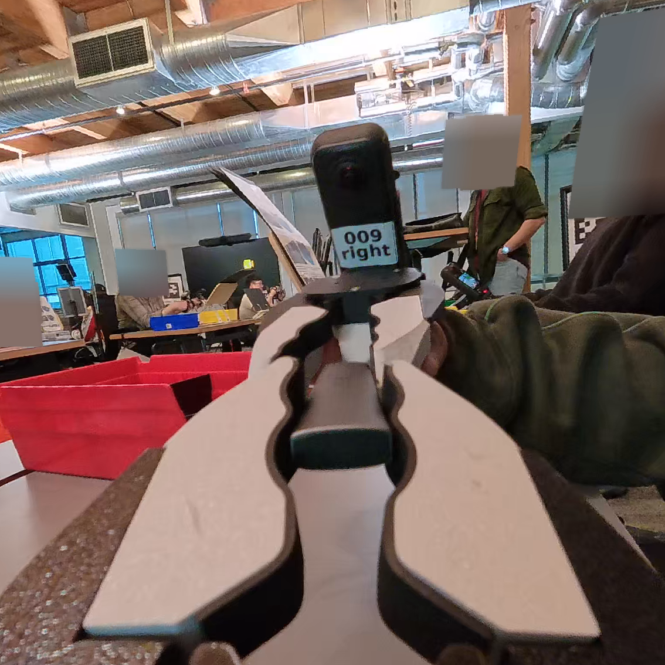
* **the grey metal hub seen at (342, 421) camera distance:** 9.6 centimetres
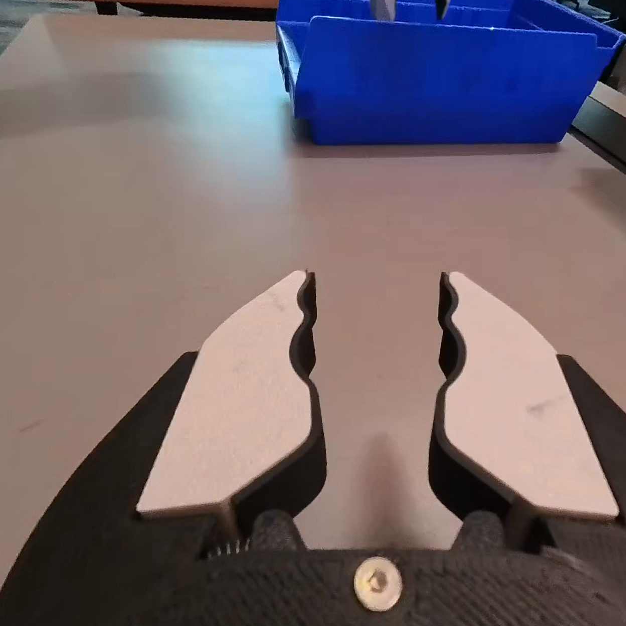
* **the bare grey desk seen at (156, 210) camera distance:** 30.3 centimetres
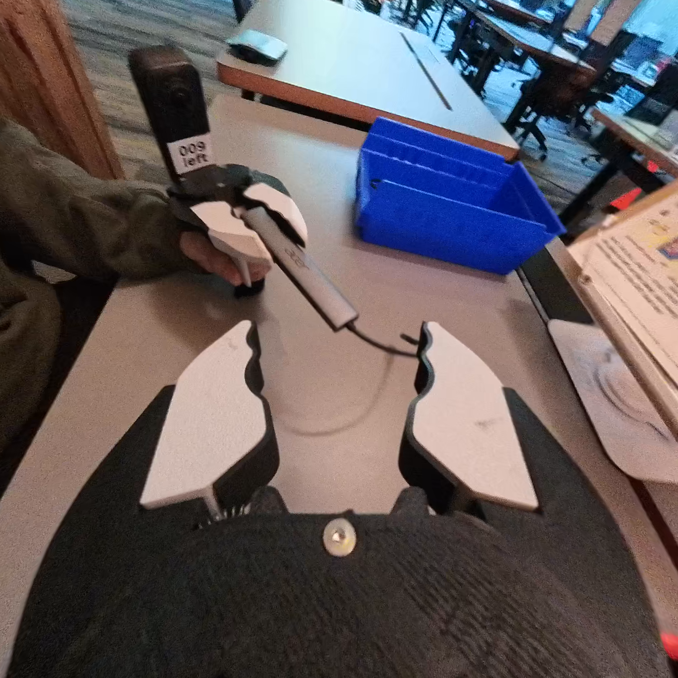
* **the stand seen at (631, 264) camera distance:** 31.7 centimetres
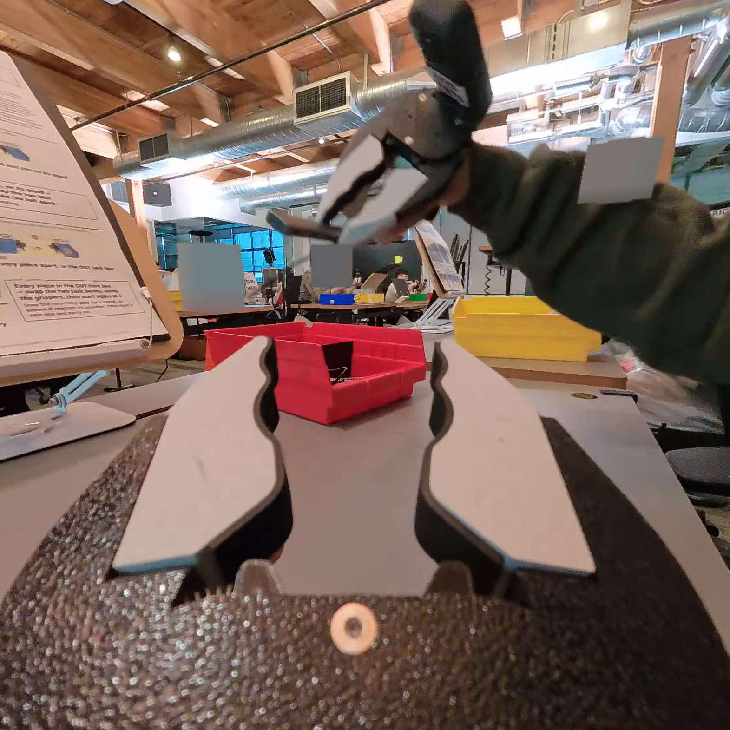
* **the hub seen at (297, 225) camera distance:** 27.6 centimetres
